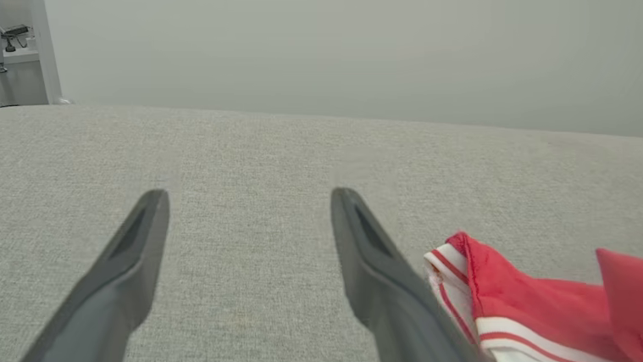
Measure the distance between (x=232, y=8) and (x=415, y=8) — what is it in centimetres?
27.6

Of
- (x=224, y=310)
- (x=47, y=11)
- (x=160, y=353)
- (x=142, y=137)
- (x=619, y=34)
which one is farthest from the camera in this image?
(x=619, y=34)

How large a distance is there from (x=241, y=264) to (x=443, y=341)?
208mm

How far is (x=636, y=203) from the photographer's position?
414mm

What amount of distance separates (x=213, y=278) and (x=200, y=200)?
7.8 cm

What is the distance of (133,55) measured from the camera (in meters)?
0.651

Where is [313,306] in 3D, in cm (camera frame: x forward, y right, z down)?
(25.1, -0.5, 7.4)

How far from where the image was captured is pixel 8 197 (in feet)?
0.914

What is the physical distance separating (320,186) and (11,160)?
27.4cm

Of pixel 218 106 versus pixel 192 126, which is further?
pixel 218 106

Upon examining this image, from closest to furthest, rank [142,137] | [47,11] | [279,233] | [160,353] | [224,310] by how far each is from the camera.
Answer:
[160,353] → [224,310] → [279,233] → [142,137] → [47,11]

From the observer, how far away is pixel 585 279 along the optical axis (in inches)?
12.23

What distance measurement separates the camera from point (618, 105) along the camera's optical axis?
777 mm

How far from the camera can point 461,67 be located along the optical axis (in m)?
0.715

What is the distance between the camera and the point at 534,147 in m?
0.491

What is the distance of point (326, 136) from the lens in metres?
0.440

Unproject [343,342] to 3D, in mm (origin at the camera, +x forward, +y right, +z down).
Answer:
(236, 12, 88)

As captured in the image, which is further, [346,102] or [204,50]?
[346,102]

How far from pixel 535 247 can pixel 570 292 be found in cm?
4.8

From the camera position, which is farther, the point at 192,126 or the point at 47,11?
the point at 47,11

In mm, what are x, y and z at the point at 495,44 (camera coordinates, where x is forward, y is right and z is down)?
(699, 263, -212)

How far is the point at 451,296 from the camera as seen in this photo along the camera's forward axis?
0.862 feet

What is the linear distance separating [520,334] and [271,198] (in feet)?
0.582
